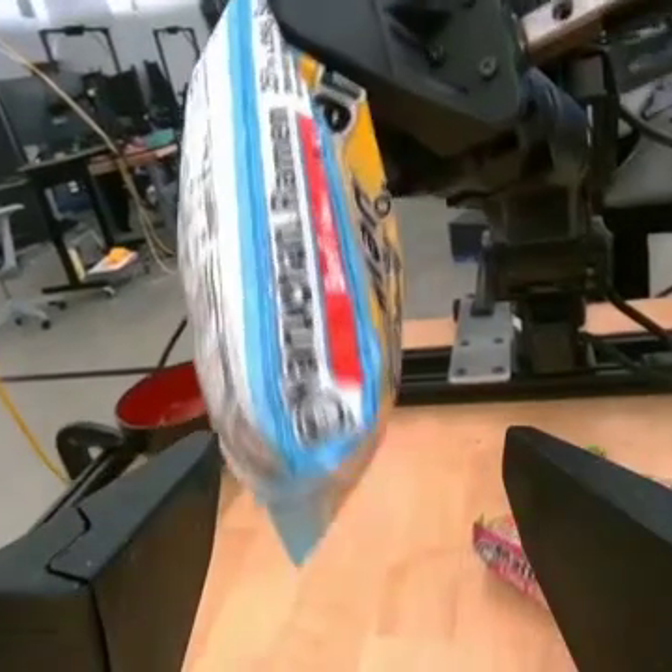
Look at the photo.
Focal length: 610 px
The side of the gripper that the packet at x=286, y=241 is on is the left.
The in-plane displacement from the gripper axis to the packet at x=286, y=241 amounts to 1.3 cm to the left and 3.4 cm up.
